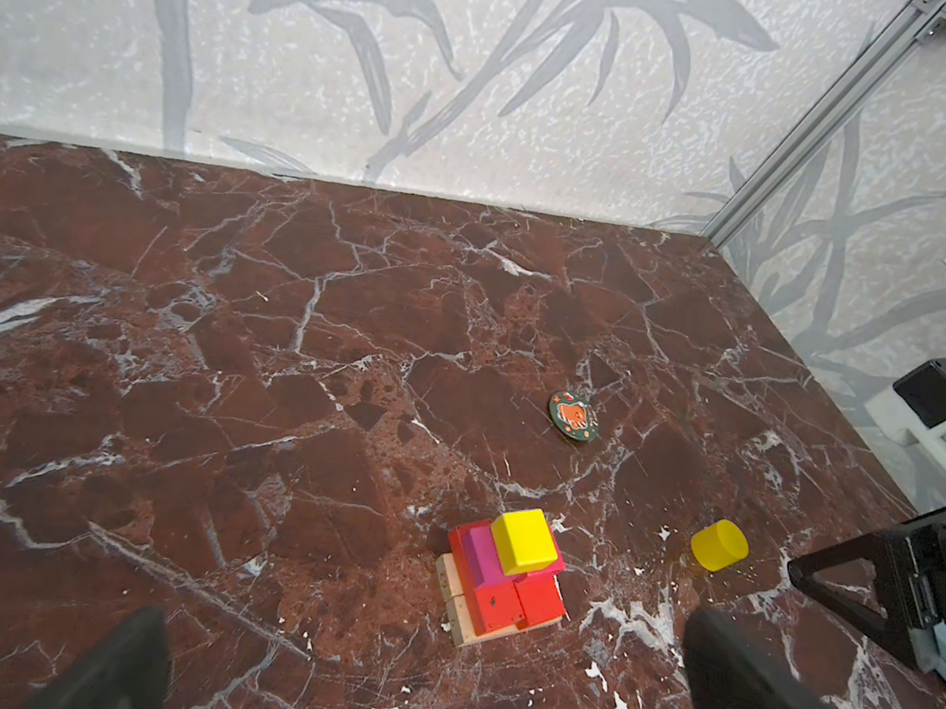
The camera sees the coloured blocks at [501, 601] at a depth of 315mm.
With respect to the fingers, the coloured blocks at [501, 601] is located on the right.
